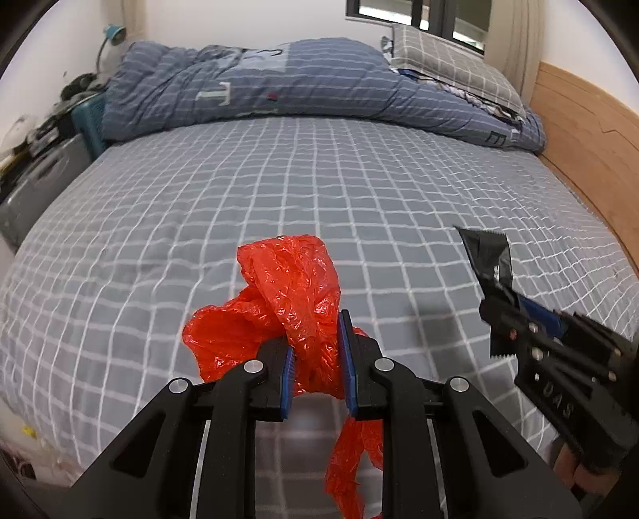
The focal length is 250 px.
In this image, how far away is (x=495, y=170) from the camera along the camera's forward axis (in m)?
0.586

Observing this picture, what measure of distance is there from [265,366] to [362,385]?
32 millimetres

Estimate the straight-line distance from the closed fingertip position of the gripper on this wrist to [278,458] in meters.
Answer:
0.121

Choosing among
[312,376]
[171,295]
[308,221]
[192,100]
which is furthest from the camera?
[192,100]

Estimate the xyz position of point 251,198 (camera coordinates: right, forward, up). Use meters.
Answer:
(-0.105, 0.374, 0.102)

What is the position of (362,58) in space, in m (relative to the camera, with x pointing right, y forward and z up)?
(0.156, 0.617, 0.698)

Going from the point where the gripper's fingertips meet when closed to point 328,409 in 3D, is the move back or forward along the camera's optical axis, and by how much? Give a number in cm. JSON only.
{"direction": "forward", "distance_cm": 4.5}

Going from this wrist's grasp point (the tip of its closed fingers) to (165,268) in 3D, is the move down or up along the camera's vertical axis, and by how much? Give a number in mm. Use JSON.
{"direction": "up", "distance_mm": 27}

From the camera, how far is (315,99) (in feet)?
2.179

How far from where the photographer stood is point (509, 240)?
342 millimetres

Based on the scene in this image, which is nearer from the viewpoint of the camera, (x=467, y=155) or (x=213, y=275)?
(x=213, y=275)

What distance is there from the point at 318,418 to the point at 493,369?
18.3cm

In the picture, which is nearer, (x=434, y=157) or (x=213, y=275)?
(x=213, y=275)

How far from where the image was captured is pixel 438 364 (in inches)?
7.94

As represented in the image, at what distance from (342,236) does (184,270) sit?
204 mm

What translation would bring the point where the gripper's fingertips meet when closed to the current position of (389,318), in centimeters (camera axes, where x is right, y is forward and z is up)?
(7.5, 11.1, -2.4)

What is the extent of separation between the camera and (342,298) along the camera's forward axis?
256mm

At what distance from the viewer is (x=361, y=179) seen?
17.18 inches

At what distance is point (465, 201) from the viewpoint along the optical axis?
0.416 metres

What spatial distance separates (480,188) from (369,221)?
1.180 feet

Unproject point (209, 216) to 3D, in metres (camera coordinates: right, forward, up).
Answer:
(-0.160, 0.336, 0.068)

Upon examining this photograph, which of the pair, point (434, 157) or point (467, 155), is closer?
point (434, 157)

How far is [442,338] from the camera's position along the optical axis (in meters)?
0.223

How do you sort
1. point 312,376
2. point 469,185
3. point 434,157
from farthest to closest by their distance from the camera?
1. point 434,157
2. point 469,185
3. point 312,376

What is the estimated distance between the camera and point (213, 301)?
0.237 m

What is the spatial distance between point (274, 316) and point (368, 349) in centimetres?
4.0

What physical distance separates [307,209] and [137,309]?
0.879 feet
